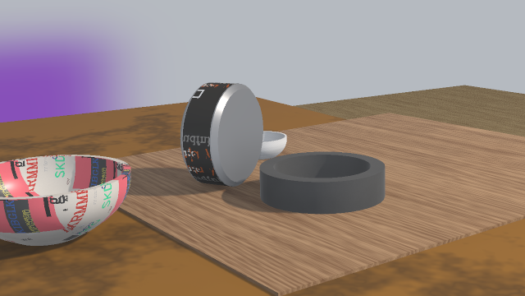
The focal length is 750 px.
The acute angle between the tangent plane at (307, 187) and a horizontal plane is 90 deg.
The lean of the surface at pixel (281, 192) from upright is 0 deg.
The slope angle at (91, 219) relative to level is 52 deg.
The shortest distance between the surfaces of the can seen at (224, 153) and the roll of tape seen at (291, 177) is 23 mm.
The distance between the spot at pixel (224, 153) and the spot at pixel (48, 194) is 137 mm.
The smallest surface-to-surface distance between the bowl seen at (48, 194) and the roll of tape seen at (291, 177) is 102 mm.
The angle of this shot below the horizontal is 13 deg.
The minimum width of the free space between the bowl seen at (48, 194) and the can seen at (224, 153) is 61 mm.
